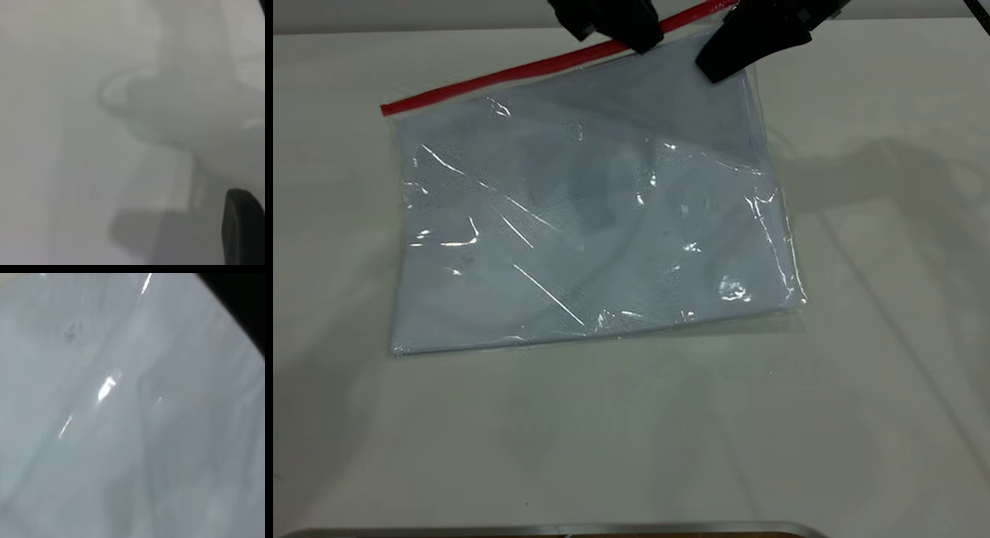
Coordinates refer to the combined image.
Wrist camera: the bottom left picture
The photo places the bag @ column 112, row 493 at a depth of 12.2 in.
The distance from the camera to point column 240, row 384 comes out to 12.4 in.
The distance separating point column 205, row 358 and point column 96, row 415 is roughly 2.2 in.
A straight line from point column 181, row 325 to the bag @ column 112, row 493 would be 3.4 in long.
The depth of point column 181, row 325 is 13.4 in.
The distance from the camera to point column 45, row 472 is 12.8 in.
In camera coordinates, point column 205, row 358 has a depth of 12.9 in.
